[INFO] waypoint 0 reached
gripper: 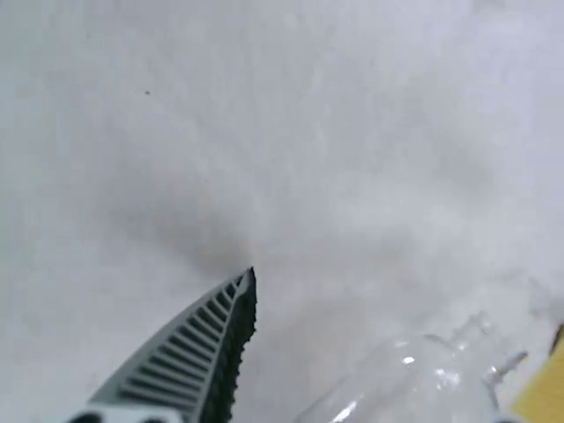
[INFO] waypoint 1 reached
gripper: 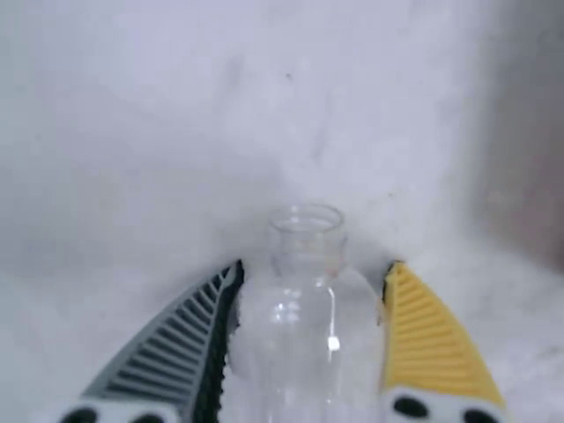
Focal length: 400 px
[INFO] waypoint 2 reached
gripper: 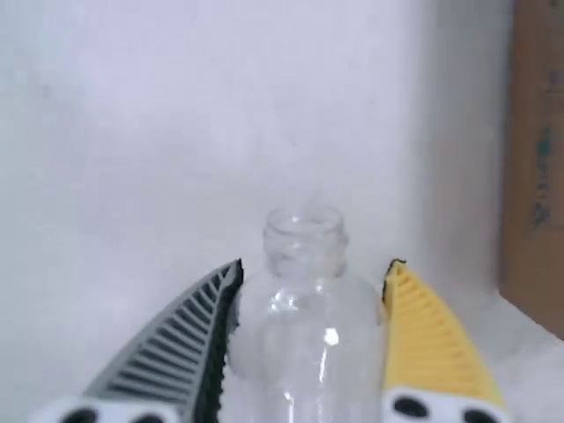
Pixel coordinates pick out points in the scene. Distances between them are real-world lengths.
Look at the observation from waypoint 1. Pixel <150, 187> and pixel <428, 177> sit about 8 centimetres from each other.
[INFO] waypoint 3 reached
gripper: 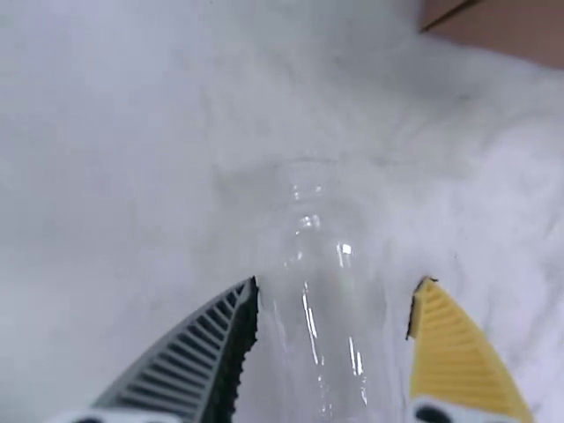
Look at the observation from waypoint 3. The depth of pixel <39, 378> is 14 centimetres.
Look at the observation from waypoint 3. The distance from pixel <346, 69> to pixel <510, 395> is 11 centimetres.
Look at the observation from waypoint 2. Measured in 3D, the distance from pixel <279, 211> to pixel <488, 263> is 8 centimetres.
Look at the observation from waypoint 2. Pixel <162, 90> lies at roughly 15 centimetres from the camera.
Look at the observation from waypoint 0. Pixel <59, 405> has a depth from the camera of 13 centimetres.
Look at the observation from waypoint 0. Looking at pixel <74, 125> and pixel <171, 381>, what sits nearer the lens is pixel <171, 381>.
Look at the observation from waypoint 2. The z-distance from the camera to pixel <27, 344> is 17 centimetres.
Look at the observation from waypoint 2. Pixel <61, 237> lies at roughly 16 centimetres from the camera.
